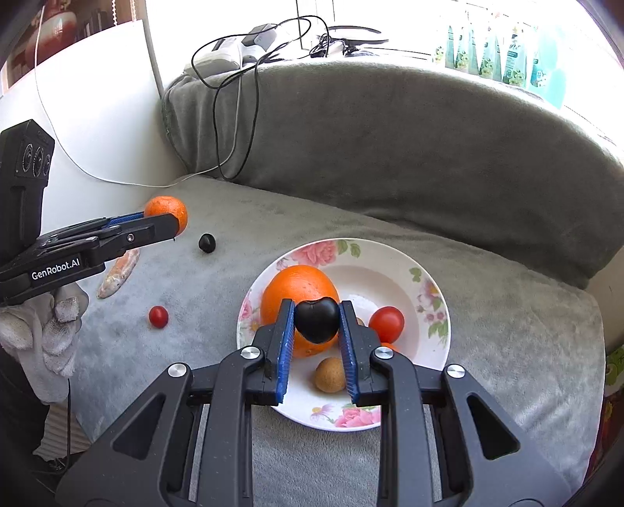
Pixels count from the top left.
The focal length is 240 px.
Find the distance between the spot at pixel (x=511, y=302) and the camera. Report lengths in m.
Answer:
Around 0.194m.
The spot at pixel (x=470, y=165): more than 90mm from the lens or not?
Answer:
yes
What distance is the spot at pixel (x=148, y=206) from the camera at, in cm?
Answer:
About 15.1cm.
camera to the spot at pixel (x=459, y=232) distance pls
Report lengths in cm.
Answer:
26.9cm or so.
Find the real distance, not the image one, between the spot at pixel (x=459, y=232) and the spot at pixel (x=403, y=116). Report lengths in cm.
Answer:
About 16.2cm, straight-line.
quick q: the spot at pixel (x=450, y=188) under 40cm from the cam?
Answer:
yes
